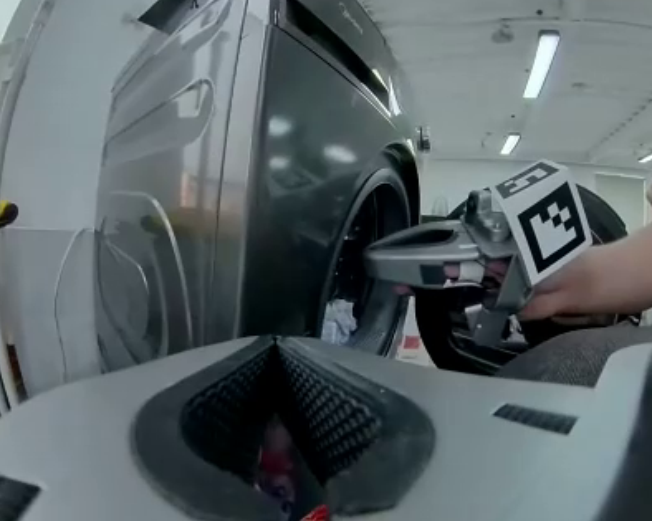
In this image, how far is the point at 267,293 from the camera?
0.165 metres

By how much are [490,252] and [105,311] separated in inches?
21.94

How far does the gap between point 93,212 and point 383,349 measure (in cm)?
72.3

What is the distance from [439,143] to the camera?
16.521 feet

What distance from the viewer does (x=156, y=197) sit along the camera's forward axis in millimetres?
195

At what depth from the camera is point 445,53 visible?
246.7 centimetres

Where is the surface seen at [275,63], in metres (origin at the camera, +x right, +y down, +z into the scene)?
(-0.027, -0.122, 0.123)

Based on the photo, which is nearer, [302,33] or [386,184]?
[302,33]

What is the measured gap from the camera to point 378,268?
0.241 m

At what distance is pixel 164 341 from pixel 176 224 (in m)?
0.116

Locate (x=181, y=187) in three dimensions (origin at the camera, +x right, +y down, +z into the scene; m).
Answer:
(-0.114, -0.056, 0.169)

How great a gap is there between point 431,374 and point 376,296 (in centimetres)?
49.9

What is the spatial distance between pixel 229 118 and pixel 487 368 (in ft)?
1.930

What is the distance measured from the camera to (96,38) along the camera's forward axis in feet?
1.126

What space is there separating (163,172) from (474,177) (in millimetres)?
6515

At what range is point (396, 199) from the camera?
1.510ft

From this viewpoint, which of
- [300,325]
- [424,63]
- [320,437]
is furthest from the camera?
[424,63]

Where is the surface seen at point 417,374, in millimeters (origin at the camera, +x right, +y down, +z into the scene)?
(33, 41, 87)

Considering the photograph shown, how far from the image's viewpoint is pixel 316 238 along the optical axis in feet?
0.652

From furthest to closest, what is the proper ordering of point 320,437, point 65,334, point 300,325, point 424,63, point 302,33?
point 424,63
point 65,334
point 300,325
point 302,33
point 320,437

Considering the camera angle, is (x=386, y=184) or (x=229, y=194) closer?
(x=229, y=194)

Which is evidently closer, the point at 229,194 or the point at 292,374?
the point at 292,374

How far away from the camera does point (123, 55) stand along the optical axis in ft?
1.405
